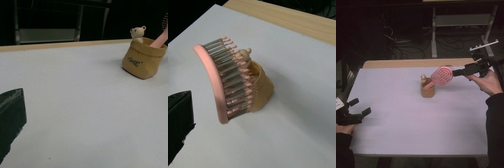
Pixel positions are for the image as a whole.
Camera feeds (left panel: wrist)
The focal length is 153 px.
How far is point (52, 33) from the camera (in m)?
1.778
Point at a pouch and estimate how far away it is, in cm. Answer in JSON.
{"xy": [143, 59], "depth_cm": 32.9}
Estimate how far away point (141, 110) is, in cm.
25.5
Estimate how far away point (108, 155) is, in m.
0.174
